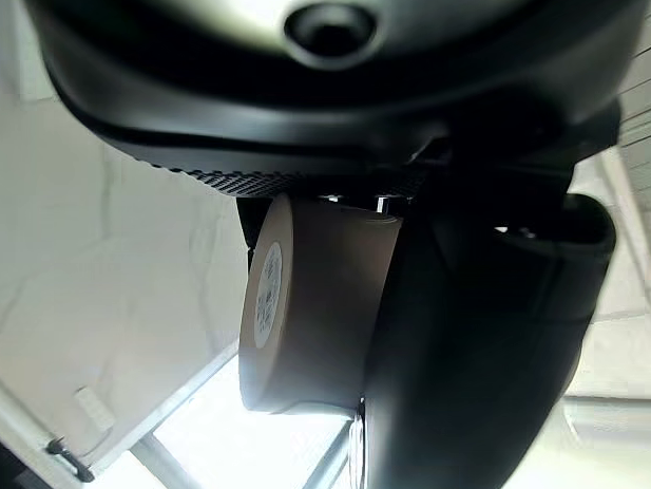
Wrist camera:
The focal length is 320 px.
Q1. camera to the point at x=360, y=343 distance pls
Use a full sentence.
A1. The z-distance from the camera to the point at x=360, y=343 is 80 millimetres.

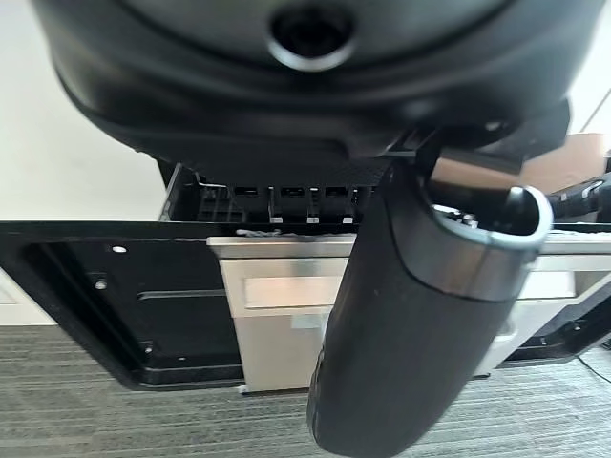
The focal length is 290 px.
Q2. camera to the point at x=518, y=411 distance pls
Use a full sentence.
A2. The z-distance from the camera to the point at x=518, y=411 is 729 millimetres.

